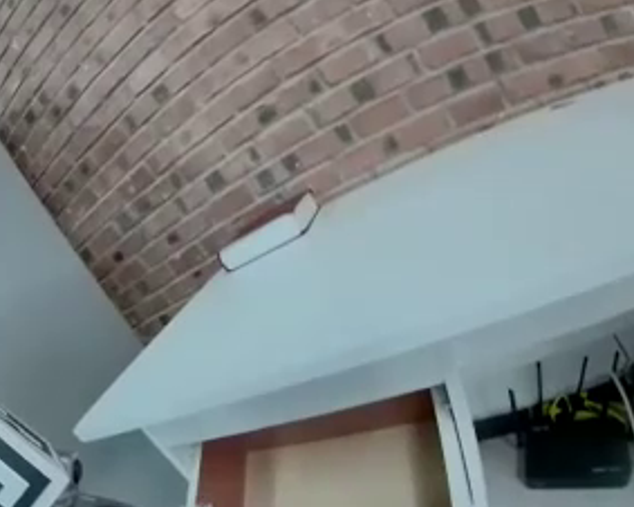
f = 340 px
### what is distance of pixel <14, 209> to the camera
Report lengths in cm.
65.2

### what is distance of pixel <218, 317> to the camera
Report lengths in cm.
37.2

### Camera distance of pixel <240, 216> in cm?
78.5

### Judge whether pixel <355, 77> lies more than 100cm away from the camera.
Nope.

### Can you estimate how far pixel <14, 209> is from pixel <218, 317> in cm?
71.5

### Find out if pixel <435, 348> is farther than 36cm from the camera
Nope.

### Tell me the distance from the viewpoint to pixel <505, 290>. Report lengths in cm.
17.4

